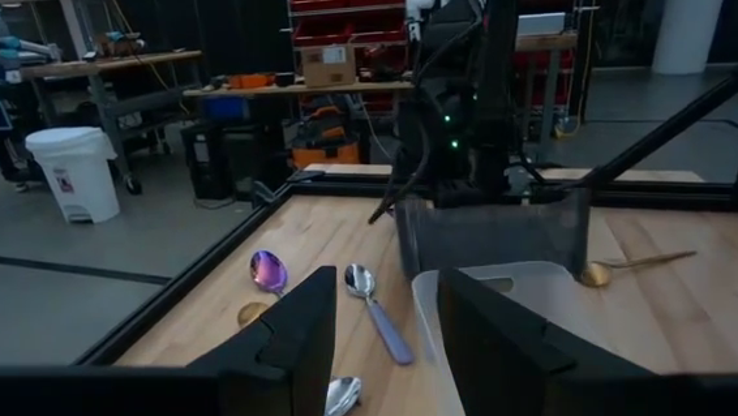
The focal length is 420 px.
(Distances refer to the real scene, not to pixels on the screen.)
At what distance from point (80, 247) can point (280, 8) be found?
247.2cm

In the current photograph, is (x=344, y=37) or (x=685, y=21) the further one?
(x=685, y=21)

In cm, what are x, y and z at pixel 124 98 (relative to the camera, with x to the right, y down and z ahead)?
(-215.8, -96.6, 365.6)

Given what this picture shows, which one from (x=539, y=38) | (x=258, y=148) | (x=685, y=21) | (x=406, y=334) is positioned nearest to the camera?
(x=406, y=334)

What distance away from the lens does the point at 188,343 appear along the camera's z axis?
0.427 metres

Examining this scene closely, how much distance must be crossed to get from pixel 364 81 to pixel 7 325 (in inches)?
95.55

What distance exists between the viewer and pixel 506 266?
0.386 m

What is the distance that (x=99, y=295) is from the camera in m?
2.055

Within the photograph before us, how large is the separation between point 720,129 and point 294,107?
11.817 ft

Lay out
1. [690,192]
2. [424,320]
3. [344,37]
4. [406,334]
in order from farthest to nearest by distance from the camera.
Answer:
[344,37] > [690,192] > [406,334] > [424,320]

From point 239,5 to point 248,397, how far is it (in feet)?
13.774

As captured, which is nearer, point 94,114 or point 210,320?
point 210,320

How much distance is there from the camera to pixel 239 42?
3.706 meters

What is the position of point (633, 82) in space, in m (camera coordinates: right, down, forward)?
(3.210, -1.521, 5.231)

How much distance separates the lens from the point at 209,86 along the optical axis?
3239 millimetres

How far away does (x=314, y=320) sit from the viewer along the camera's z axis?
0.073 m

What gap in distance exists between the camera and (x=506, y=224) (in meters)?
0.466

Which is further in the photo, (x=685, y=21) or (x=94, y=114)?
(x=685, y=21)

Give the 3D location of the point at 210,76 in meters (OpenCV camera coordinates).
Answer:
(-1.439, -1.193, 3.800)

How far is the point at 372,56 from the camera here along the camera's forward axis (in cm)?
305.6

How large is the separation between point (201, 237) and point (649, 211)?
243.3 cm

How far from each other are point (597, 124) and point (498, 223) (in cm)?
399.9

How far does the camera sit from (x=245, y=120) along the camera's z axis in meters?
3.187
